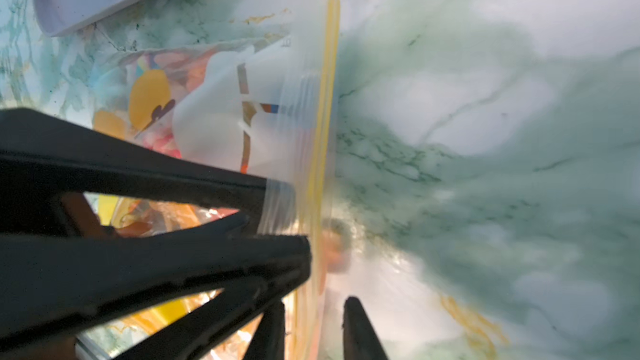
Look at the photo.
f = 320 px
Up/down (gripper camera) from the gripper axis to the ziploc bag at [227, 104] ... Up.
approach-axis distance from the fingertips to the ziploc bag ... 2 inches.
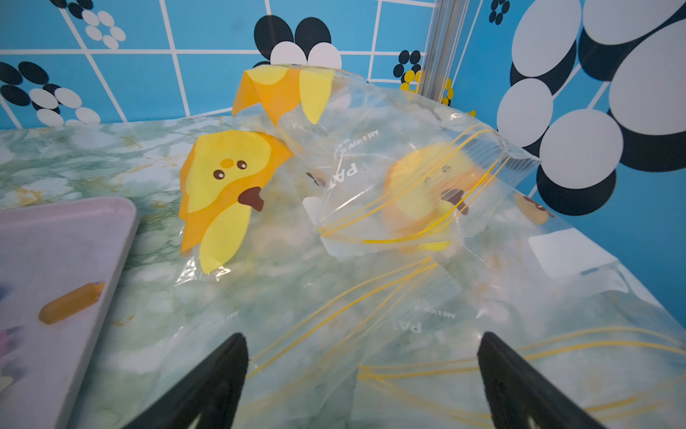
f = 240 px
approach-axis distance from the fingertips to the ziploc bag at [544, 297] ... 3 inches.
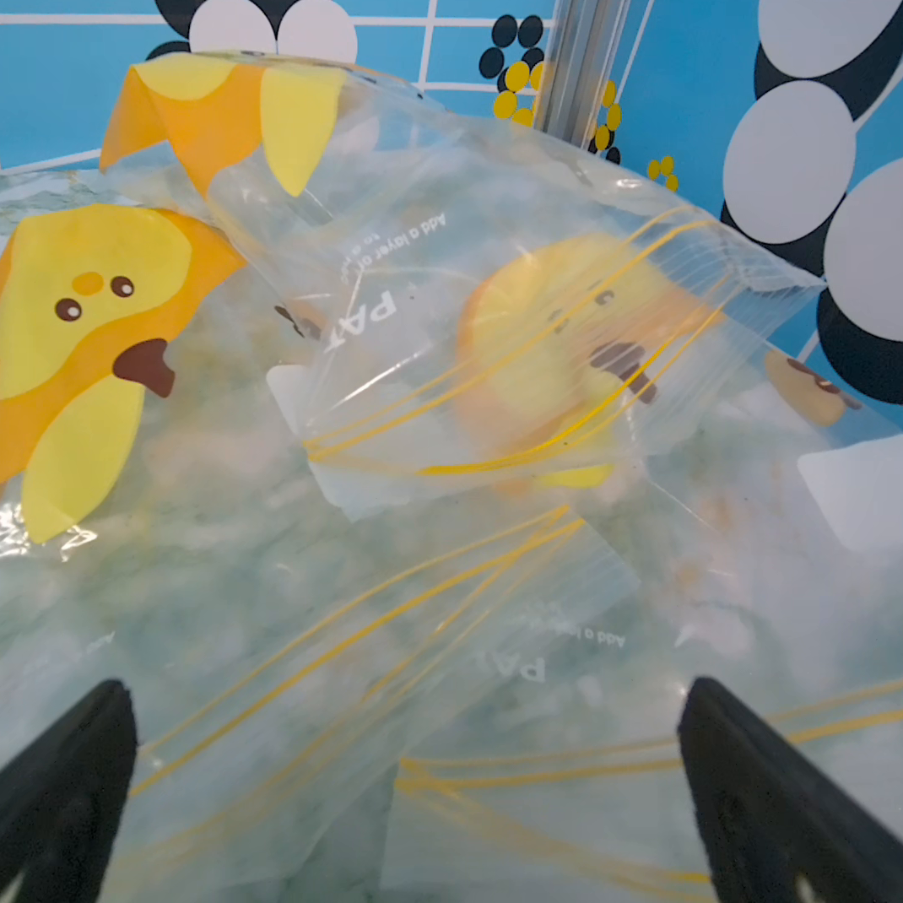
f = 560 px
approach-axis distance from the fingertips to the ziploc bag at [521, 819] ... 1 inch.
